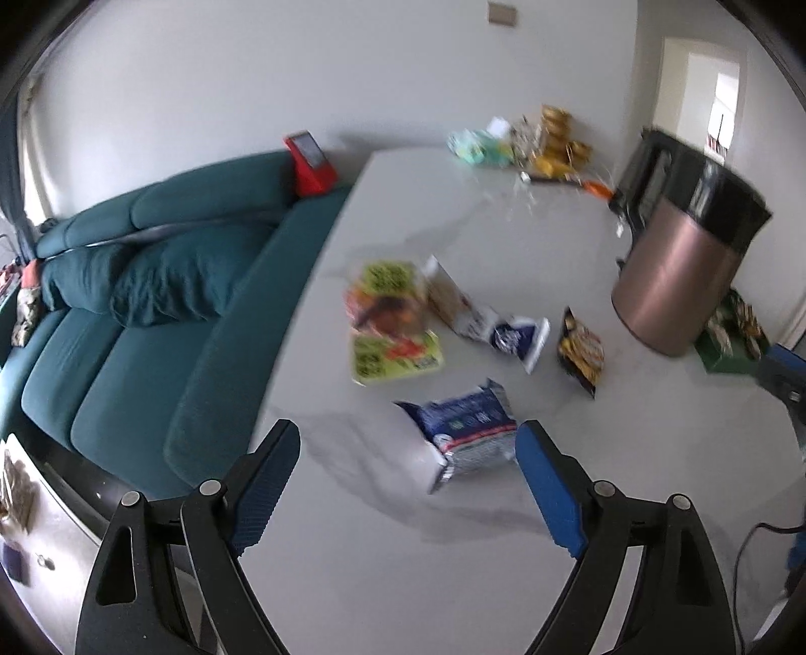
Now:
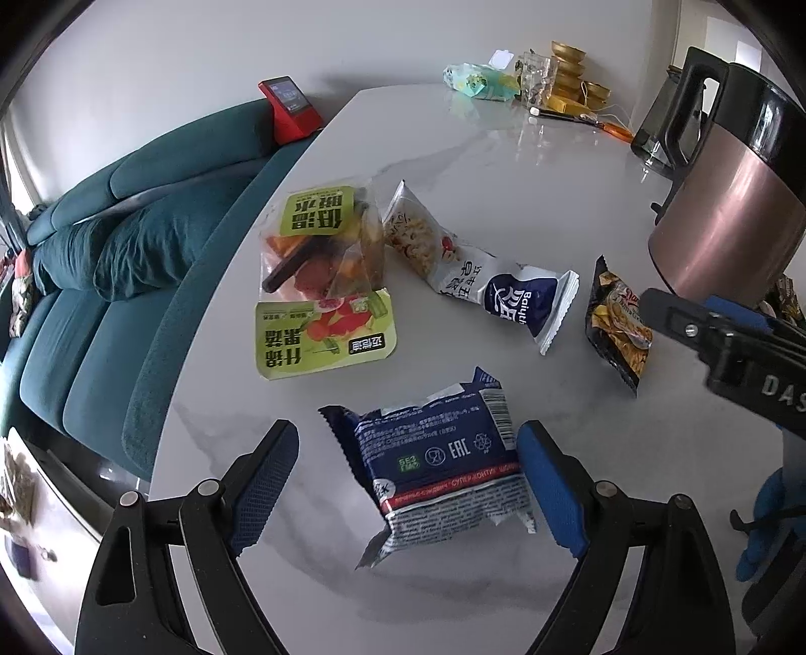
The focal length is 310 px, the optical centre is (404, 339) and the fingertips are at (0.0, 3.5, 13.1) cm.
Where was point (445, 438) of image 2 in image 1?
[476, 413]
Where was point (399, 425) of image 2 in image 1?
[448, 407]
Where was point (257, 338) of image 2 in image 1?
[351, 359]
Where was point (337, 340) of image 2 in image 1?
[405, 360]
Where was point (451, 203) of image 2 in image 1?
[461, 265]
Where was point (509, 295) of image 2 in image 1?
[505, 335]
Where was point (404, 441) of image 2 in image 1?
[453, 414]
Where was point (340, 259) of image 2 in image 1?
[402, 311]
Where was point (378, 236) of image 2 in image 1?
[424, 297]
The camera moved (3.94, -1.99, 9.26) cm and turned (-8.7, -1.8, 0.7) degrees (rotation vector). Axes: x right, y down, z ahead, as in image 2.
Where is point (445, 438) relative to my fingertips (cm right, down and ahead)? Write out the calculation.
Match in image 1: (476, 413)
Lens distortion: small
Corrected for the turn = (476, 413) rotated by (8.7, 1.8, -0.7) degrees = (485, 364)
Parallax in y = 364 - 438 = -74 px
Pixels from centre = 364 - 339 = 25 px
Depth = (focal length * move down - pixels from centre * move ahead) / parallax = (310 * (-1.99) - 25 * 9.26) / (-74) = (-616.9 - 231.5) / (-74) = -848.4 / (-74) = 11.5 cm
Right of the camera = (x - centre x) * depth / focal length = (445 - 404) * 11.5 / 310 = 1.5 cm
Down from the camera = (y - centre y) * depth / focal length = (438 - 339) * 11.5 / 310 = 3.7 cm
From the fingertips = (right, down, depth) - fingertips = (1.5, 3.7, 11.5) - (0.0, 3.5, 13.1) = (1.5, 0.2, -1.6) cm
Is that point where the fingertips would close? yes
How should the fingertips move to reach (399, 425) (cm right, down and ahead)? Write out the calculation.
Match in image 1: (448, 407)
Lens distortion: small
Corrected for the turn = (448, 407) rotated by (8.7, 1.8, -0.7) degrees = (457, 359)
Parallax in y = 359 - 425 = -66 px
Pixels from centre = 359 - 339 = 20 px
Depth = (focal length * move down - pixels from centre * move ahead) / parallax = (310 * (-1.99) - 20 * 9.26) / (-66) = (-616.9 - 185.2) / (-66) = -802.1 / (-66) = 12.2 cm
Right of the camera = (x - centre x) * depth / focal length = (399 - 404) * 12.2 / 310 = -0.2 cm
Down from the camera = (y - centre y) * depth / focal length = (425 - 339) * 12.2 / 310 = 3.4 cm
From the fingertips = (right, down, depth) - fingertips = (-0.2, 3.4, 12.2) - (0.0, 3.5, 13.1) = (-0.2, -0.1, -0.9) cm
Is that point where the fingertips would close? yes
